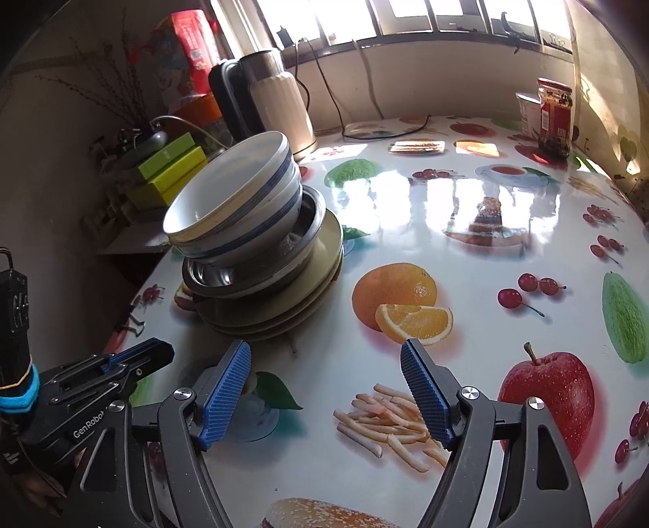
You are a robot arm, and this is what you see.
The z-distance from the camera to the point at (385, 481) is 10.0 cm.
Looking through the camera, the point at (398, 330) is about 16.4 cm away.
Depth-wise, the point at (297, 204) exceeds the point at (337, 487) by 6.0 cm.
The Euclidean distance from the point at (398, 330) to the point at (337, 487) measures 11.1 cm.
